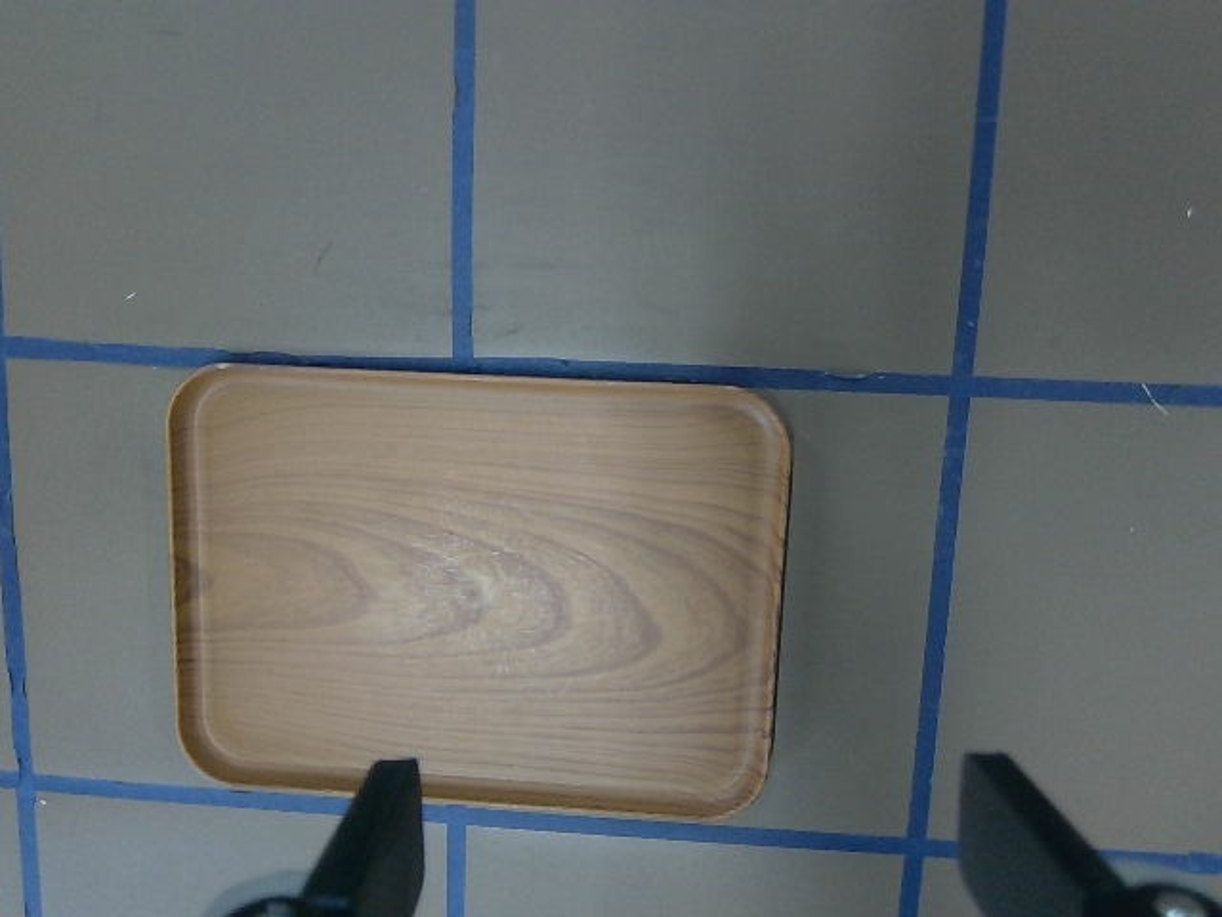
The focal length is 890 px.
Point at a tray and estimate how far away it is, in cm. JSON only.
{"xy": [503, 581], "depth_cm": 45.7}
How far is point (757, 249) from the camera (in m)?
0.428
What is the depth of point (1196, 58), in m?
0.403
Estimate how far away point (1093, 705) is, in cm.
44.9
